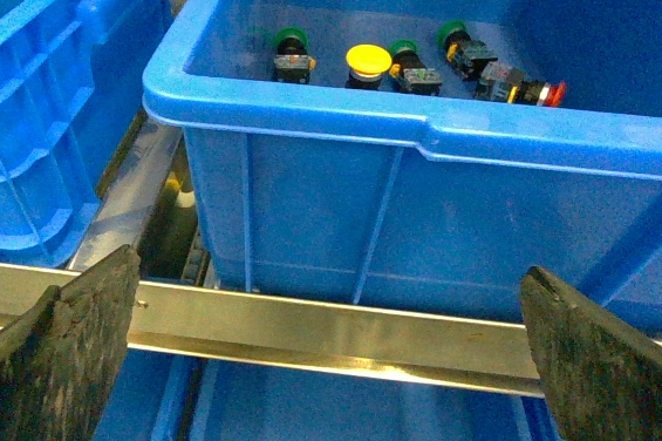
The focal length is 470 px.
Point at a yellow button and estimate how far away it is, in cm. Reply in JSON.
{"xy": [366, 59], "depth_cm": 42.0}
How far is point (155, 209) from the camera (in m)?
0.330
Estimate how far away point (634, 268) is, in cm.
22.7
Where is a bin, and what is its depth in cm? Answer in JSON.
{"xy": [384, 197], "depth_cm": 21.4}
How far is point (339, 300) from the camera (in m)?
0.287
